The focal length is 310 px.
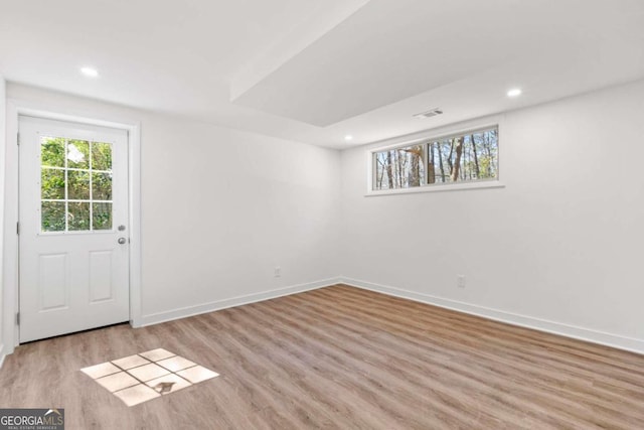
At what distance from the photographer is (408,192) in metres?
4.59

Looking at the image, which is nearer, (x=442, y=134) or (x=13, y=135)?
(x=13, y=135)

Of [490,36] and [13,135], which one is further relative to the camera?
[13,135]

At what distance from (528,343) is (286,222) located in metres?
3.38

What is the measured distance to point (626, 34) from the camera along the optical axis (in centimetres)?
205

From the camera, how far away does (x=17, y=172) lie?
287cm

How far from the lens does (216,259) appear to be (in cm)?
409

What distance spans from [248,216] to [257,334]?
177 cm

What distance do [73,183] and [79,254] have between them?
745 mm

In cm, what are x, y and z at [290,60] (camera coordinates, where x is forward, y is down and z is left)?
(214, -108, 22)

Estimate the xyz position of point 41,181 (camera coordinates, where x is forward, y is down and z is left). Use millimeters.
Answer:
(3037, -329, 2774)

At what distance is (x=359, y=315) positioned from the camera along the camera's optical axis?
381 centimetres

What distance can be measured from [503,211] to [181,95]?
3.78 metres

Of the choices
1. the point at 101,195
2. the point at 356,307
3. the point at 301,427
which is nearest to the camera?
the point at 301,427

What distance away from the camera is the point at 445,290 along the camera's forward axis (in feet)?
13.6

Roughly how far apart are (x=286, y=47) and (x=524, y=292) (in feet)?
11.4

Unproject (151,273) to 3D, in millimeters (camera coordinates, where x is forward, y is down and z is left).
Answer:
(3555, 676, 1976)

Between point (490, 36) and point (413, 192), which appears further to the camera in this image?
point (413, 192)

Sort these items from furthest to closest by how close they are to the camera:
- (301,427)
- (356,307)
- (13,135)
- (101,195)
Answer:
(356,307), (101,195), (13,135), (301,427)

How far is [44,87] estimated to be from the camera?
2879mm

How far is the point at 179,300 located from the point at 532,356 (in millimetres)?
3747

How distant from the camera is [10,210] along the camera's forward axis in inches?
109

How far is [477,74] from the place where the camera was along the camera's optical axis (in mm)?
2615
